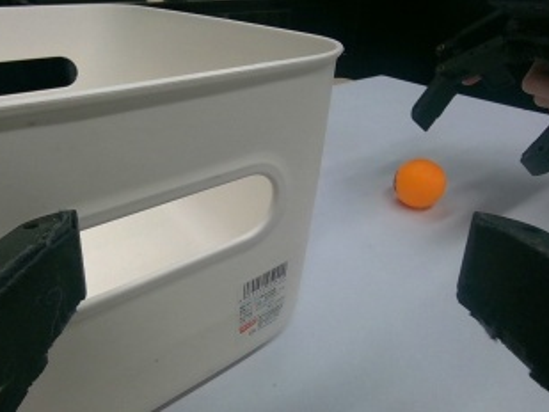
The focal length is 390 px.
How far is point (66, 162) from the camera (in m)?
0.101
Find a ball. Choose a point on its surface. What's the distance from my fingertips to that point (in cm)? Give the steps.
Where the fingertips would meet: at (269, 224), depth ~ 11.4 cm
Ball: at (420, 183), depth ~ 31.1 cm
Ahead = object depth - fingertip depth = 31.1 - 11.4 = 19.7 cm
Right of the fingertips ~ 13.9 cm
Down from the fingertips ~ -2.0 cm
Total distance = sqrt(ahead**2 + right**2 + down**2) = sqrt(19.7**2 + 13.9**2 + (-2.0)**2) = 24.2 cm
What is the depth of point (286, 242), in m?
0.177
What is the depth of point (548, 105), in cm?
27.6
